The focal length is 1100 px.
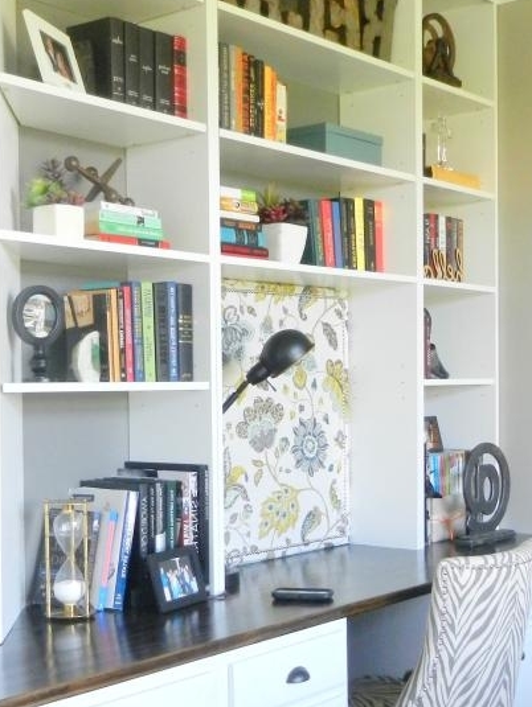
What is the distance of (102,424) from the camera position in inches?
109

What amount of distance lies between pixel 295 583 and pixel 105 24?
1.42m

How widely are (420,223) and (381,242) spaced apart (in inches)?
5.1

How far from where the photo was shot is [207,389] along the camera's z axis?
2618mm

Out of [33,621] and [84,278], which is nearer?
[33,621]

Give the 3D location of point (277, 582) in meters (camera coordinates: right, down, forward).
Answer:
(0.03, 0.59, 2.81)

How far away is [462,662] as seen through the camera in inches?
96.5

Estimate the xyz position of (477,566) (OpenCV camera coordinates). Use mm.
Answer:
(467, 472, 2412)

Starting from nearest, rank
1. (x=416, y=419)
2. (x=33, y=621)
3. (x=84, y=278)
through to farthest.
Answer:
(x=33, y=621) < (x=84, y=278) < (x=416, y=419)

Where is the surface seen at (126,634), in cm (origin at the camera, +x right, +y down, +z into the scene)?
(-28, 57, 219)

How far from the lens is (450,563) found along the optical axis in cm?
240

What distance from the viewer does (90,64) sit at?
8.35 feet

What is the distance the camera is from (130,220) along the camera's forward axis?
2498mm

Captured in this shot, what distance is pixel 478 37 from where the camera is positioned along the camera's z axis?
3740mm

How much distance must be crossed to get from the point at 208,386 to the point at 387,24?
1.38 m

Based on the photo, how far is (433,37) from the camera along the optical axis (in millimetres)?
3625

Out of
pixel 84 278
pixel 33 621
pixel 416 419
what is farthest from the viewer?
pixel 416 419

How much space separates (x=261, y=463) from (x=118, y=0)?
131 centimetres

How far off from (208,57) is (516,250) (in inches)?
58.1

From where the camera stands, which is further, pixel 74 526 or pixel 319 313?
pixel 319 313

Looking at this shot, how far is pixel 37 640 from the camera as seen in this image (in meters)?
2.16

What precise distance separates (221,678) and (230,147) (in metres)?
1.35

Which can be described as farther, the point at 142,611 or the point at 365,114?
the point at 365,114
